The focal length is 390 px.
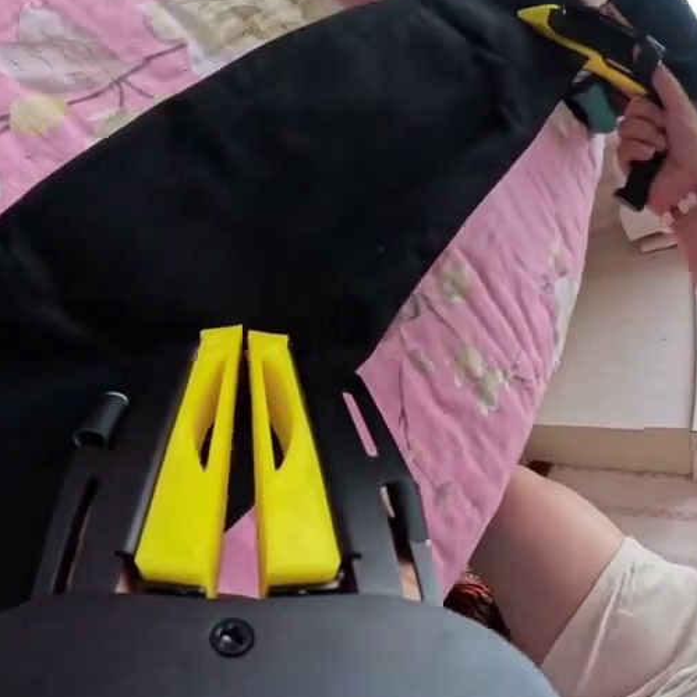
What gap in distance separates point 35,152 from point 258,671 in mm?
222

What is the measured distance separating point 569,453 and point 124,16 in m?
1.508

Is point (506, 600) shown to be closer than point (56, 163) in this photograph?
No

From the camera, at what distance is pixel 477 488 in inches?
11.77

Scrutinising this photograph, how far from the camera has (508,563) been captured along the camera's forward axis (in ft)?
1.273

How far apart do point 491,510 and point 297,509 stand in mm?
301

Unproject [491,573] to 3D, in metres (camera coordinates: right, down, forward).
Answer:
(0.175, 0.251, 0.402)

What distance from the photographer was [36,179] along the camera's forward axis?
0.137 m

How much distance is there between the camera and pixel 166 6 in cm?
17.8

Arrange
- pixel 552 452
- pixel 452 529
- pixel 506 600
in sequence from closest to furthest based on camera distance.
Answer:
pixel 452 529, pixel 506 600, pixel 552 452

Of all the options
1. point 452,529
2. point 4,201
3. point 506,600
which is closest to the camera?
point 4,201

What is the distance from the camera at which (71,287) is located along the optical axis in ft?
0.446

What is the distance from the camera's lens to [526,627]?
34.8cm

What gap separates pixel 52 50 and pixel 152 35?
65 mm

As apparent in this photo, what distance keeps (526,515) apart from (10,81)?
1.859 feet

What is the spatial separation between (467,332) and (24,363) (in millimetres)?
284

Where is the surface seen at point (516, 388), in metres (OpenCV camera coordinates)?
(0.150, 0.035, 0.338)

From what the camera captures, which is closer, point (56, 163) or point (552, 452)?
point (56, 163)

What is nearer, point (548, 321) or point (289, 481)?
point (289, 481)

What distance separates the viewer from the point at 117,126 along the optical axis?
16.4cm

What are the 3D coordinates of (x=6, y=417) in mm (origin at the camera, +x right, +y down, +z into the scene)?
(-140, 32, 120)

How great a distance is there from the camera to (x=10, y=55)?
121 mm

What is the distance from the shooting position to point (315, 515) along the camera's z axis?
72 millimetres
